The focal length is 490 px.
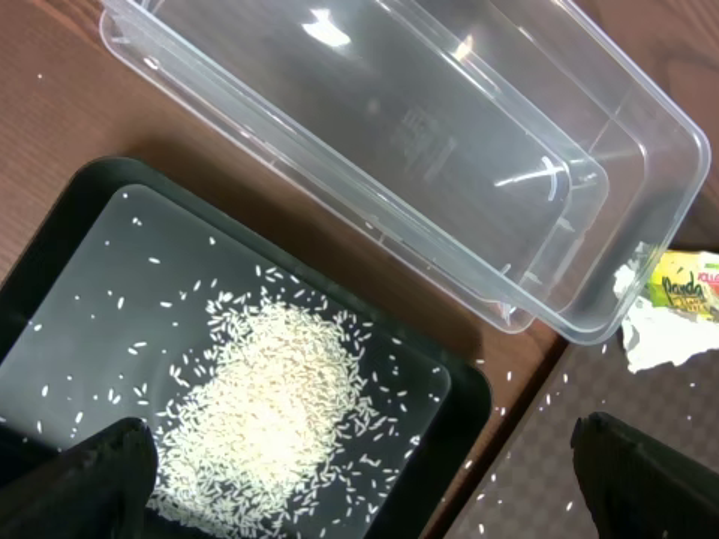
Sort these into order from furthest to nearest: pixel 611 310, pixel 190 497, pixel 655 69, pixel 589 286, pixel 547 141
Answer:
pixel 655 69
pixel 547 141
pixel 190 497
pixel 589 286
pixel 611 310

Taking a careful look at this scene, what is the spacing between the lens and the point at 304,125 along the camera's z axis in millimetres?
302

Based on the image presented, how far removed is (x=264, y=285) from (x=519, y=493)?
23.8cm

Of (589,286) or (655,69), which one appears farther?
(655,69)

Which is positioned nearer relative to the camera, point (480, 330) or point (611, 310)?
point (611, 310)

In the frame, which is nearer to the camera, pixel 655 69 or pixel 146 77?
pixel 146 77

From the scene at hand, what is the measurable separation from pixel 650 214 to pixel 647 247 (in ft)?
0.079

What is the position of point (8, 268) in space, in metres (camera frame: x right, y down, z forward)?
(-0.195, 0.000, 0.268)

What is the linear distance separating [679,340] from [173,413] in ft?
1.160

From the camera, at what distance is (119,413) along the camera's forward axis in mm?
283

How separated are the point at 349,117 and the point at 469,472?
256 millimetres

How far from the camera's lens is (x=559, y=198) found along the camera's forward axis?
0.345 metres

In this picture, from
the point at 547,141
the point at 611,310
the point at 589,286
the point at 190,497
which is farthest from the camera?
the point at 547,141

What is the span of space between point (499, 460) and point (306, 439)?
141mm

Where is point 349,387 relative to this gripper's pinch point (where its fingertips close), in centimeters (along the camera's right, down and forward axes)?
(-0.6, 4.2, 22.1)

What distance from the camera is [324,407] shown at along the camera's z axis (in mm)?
312

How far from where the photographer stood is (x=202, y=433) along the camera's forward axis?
0.295 m

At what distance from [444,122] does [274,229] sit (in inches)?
5.22

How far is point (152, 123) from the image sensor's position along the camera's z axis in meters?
0.282

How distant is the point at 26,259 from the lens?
0.250 m

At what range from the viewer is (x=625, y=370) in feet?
1.209

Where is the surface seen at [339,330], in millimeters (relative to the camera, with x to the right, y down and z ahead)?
(-13, 39, 312)

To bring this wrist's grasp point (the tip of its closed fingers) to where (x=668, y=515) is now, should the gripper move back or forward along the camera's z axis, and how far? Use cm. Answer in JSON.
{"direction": "back", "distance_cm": 3.2}

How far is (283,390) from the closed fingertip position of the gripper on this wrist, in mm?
219

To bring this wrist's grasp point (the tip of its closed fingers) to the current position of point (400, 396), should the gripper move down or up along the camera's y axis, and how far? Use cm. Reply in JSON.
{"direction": "down", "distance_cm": 5.1}

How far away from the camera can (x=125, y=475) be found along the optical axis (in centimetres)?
8.8

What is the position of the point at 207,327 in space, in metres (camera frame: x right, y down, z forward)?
(-0.091, 0.035, 0.292)
